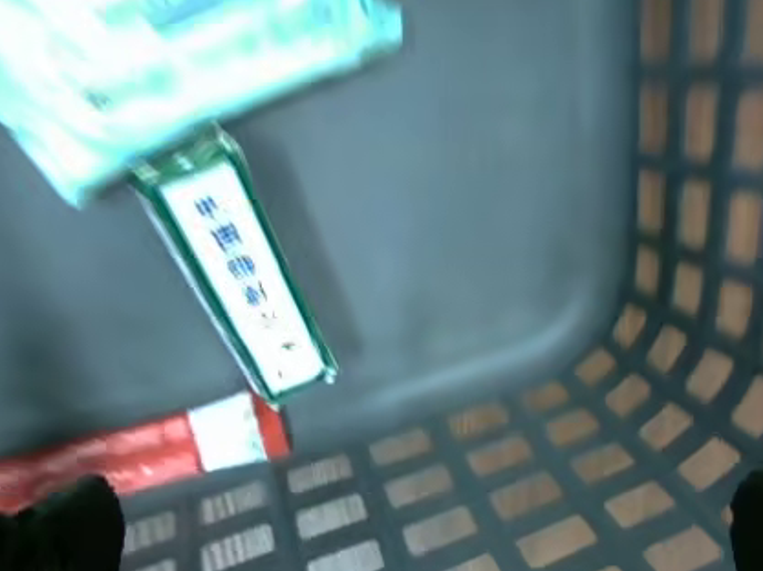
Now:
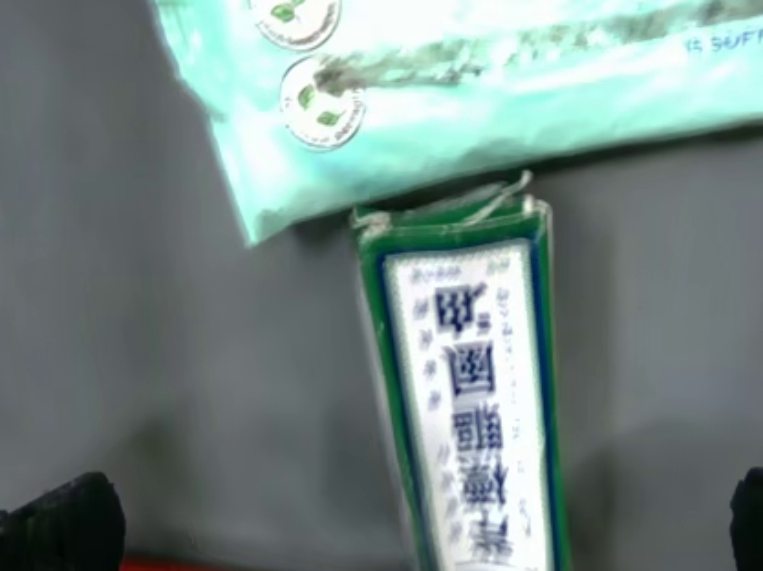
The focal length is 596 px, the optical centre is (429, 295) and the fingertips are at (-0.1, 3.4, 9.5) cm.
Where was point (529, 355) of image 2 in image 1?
[254, 219]
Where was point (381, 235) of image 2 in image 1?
[153, 177]
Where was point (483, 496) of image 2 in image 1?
[257, 301]
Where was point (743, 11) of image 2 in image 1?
[293, 32]
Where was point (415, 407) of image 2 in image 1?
[204, 265]
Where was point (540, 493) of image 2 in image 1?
[286, 289]
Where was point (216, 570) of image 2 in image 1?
[112, 426]
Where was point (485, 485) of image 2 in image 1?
[255, 296]
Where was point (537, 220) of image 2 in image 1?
[231, 149]
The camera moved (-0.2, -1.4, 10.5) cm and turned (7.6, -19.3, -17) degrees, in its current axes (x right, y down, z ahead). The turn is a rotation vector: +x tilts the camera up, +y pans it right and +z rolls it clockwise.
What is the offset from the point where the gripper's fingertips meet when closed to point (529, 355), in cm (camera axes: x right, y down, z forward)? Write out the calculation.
Same point in image 1: (254, 219)
Lens distortion: small
Corrected for the turn = (254, 219) rotated by (-7.6, 19.3, 17) degrees = (475, 283)
Disparity in y = 283 - 355 = -72 px
Pixels from centre = 283 - 295 = -12 px
Depth = (focal length * move down - pixels from centre * move ahead) / disparity = (596 * (-1.4) - (-12) * 10.5) / (-72) = (-834.4 - (-126)) / (-72) = -708.4 / (-72) = 9.8 cm
Right of the camera = (x - centre x) * depth / focal length = (529 - 429) * 9.8 / 596 = 1.6 cm
Down from the camera = (y - centre y) * depth / focal length = (355 - 295) * 9.8 / 596 = 1.0 cm
Offset = (right, down, depth) - fingertips = (1.6, 1.0, 9.8) - (-0.1, 3.4, 9.5) = (1.7, -2.4, 0.3) cm
Would closing now pinch that exact spot? no
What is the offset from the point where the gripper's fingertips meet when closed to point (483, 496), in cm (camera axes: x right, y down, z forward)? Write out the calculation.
Same point in image 1: (257, 301)
Lens distortion: small
Corrected for the turn = (257, 301) rotated by (-7.6, 19.3, 17) degrees = (453, 359)
Disparity in y = 359 - 496 = -137 px
Pixels from centre = 359 - 295 = 64 px
Depth = (focal length * move down - pixels from centre * move ahead) / disparity = (596 * (-1.4) - 64 * 10.5) / (-137) = (-834.4 - 672) / (-137) = -1506.4 / (-137) = 11.0 cm
Right of the camera = (x - centre x) * depth / focal length = (483 - 429) * 11.0 / 596 = 1.0 cm
Down from the camera = (y - centre y) * depth / focal length = (496 - 295) * 11.0 / 596 = 3.7 cm
Offset = (right, down, depth) - fingertips = (1.0, 3.7, 11.0) - (-0.1, 3.4, 9.5) = (1.1, 0.3, 1.5) cm
Would closing now pinch that exact spot? maybe
